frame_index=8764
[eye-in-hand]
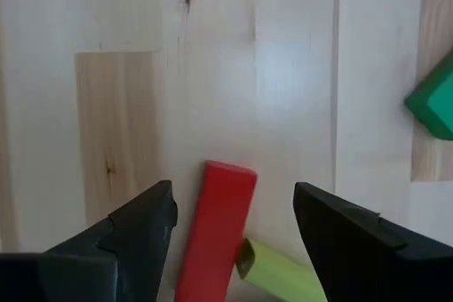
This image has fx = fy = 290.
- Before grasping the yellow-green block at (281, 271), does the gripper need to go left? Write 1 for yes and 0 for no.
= 0
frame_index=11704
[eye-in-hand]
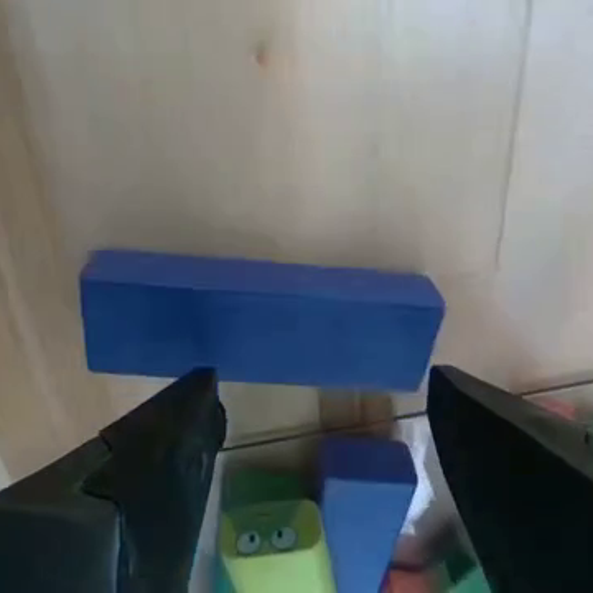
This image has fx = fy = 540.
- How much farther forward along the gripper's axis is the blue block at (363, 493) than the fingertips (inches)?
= 0.5
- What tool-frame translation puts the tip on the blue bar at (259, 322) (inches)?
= left 0.6, up 0.5, forward 0.3
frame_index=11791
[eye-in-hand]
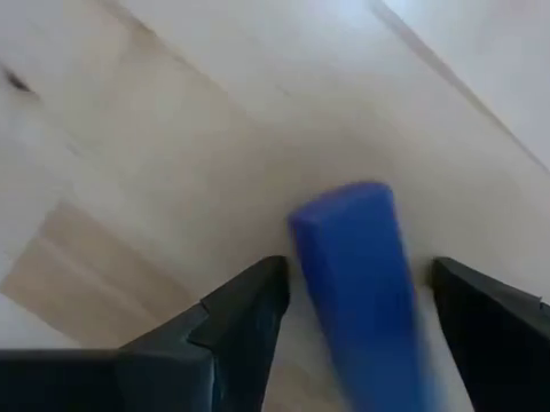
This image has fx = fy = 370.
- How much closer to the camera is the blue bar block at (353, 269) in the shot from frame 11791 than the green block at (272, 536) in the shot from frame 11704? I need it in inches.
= 1.5
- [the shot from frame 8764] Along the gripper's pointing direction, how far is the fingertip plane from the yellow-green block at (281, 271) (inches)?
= 0.4
